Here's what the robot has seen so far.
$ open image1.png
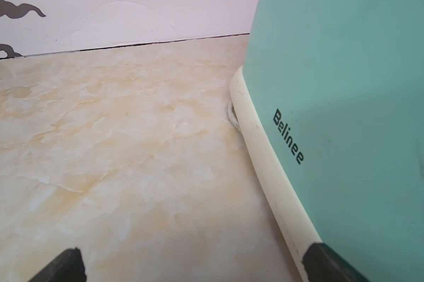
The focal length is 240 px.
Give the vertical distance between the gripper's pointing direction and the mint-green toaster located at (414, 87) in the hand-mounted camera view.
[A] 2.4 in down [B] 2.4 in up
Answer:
[B] 2.4 in up
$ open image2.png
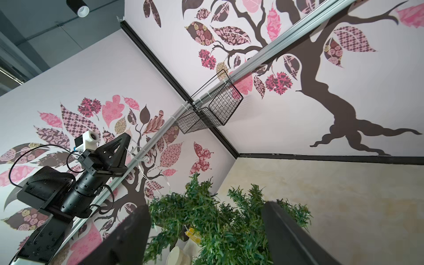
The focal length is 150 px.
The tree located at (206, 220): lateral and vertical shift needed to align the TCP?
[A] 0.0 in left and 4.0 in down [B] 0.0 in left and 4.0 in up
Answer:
[A] 0.0 in left and 4.0 in down
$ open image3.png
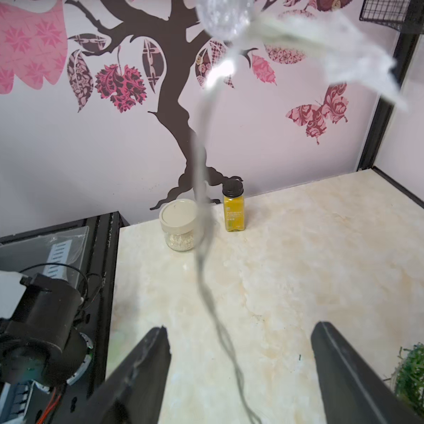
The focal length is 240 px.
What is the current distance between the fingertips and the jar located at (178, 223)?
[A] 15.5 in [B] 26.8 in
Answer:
[A] 15.5 in
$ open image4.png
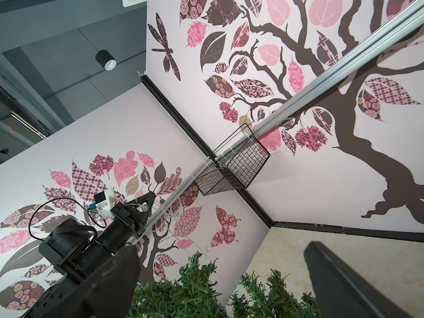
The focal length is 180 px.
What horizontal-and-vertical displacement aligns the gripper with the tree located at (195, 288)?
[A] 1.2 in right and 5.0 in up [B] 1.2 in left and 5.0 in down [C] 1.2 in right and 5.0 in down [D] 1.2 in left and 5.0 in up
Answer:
[B] 1.2 in left and 5.0 in down
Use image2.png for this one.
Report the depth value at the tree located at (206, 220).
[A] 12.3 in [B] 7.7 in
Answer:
[B] 7.7 in
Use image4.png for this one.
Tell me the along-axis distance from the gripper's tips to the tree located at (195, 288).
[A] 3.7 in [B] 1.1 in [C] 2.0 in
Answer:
[C] 2.0 in
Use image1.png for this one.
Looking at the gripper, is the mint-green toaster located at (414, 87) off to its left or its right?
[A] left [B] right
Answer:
[B] right
